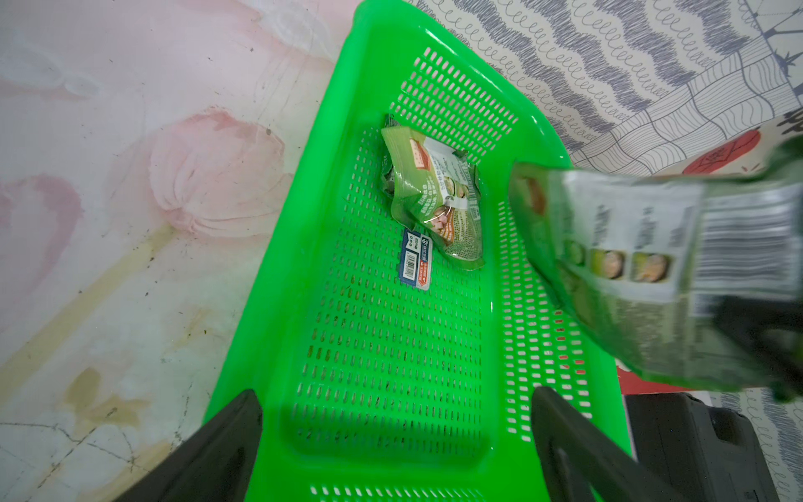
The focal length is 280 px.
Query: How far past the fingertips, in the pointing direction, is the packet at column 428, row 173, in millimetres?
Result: about 169 mm
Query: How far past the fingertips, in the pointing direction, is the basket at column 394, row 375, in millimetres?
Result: about 97 mm
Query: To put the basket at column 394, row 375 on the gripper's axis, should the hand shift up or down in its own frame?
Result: down
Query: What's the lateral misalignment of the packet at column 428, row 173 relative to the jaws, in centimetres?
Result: 2.6 cm right
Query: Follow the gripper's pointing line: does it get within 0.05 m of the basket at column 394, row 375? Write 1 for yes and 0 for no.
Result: 0
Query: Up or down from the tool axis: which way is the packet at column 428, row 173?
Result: up
